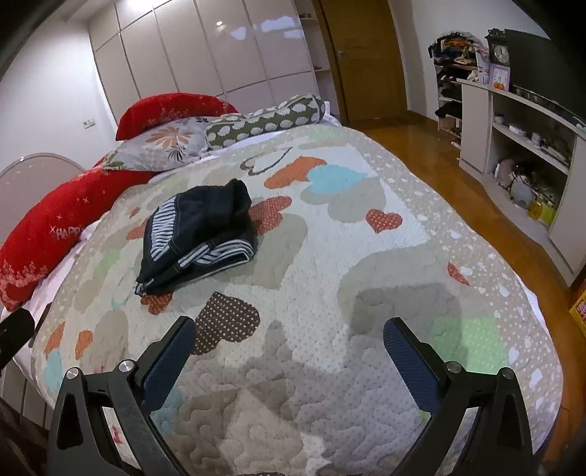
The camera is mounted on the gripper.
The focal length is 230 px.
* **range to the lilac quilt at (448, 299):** Not in view.
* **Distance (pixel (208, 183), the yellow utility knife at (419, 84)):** Not in the image.
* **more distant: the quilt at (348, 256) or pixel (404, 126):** Pixel (404, 126).
